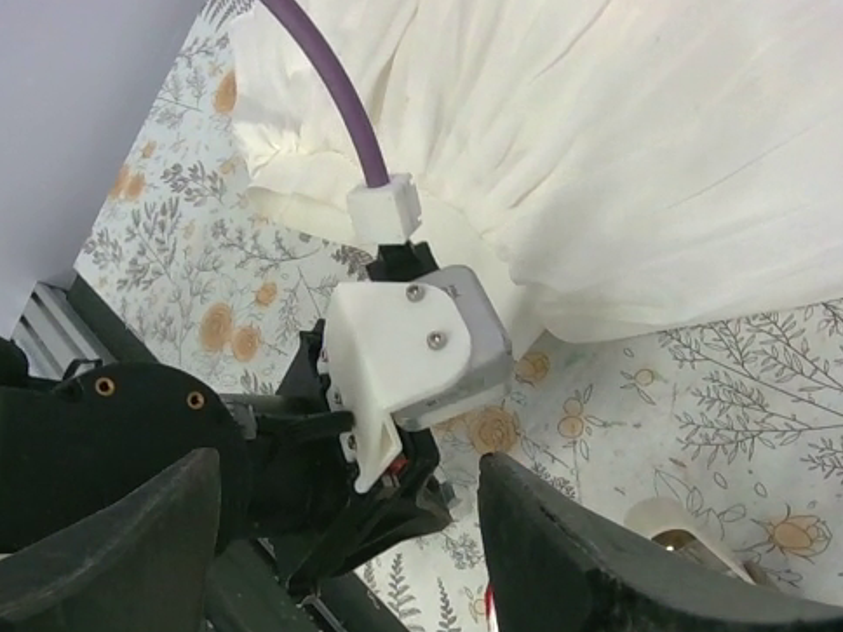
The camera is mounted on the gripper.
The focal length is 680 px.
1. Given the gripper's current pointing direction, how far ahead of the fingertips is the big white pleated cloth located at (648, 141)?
Looks like 19.9 centimeters.
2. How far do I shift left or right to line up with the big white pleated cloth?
13.4 centimeters right or so.
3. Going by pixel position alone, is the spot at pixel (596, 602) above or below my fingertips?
The spot at pixel (596, 602) appears below the fingertips in the image.
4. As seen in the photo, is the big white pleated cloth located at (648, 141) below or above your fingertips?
The big white pleated cloth located at (648, 141) appears above the fingertips in the photo.
